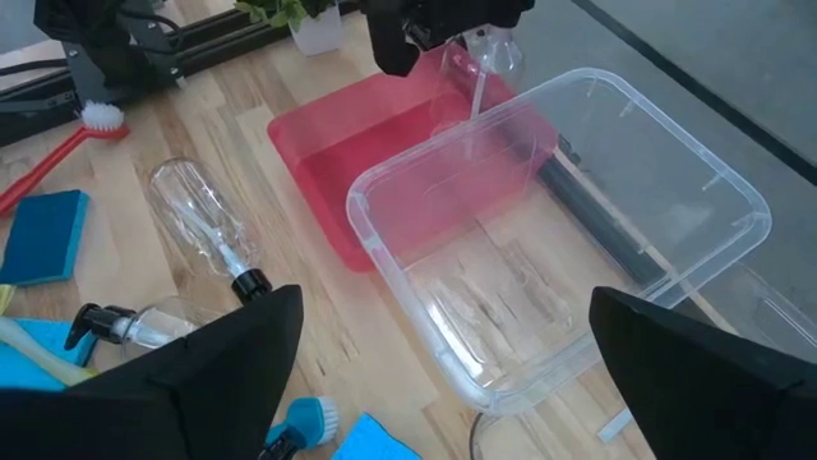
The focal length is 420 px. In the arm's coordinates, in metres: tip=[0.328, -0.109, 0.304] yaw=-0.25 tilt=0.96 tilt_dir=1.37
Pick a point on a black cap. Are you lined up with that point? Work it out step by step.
Black cap: pixel (250, 285)
Spot straight below the gripper: (447, 447)
Offset right in the picture ≈ -0.167 m
Offset up in the picture ≈ 0.119 m
Picture right, in the arm's axes = (cos(yaw), sin(yaw)) = (cos(-0.25), sin(-0.25)) = (0.969, -0.247)
Picture up, in the arm's axes = (-sin(yaw), cos(yaw)) = (0.247, 0.969)
Move = offset right × picture right + offset up × picture up = -0.167 × (0.969, -0.247) + 0.119 × (0.247, 0.969) = (-0.132, 0.157) m
Target = tip + move = (0.328, -0.109) + (-0.132, 0.157) = (0.196, 0.048) m
Length of the move = √((-0.132)² + 0.157²) = 0.205 m
Lined up (within 0.02 m)? 0.205 ≥ 0.02, so no
